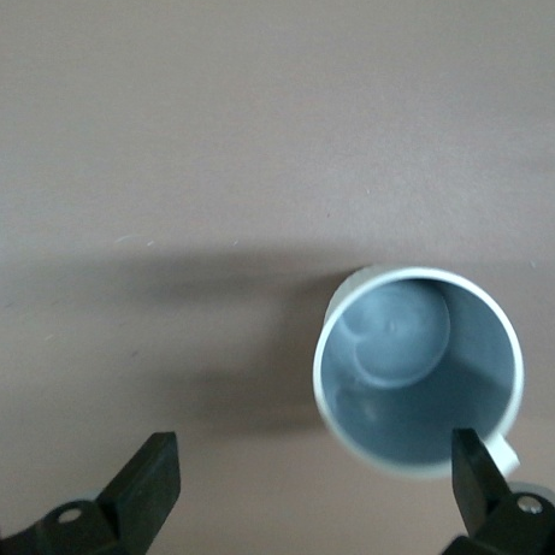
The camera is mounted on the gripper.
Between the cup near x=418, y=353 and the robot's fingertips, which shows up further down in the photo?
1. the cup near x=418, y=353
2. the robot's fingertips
2. the robot's fingertips
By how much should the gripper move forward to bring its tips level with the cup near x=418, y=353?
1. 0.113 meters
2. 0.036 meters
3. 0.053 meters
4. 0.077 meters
1. 0.113 meters
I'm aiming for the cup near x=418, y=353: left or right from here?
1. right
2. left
1. right
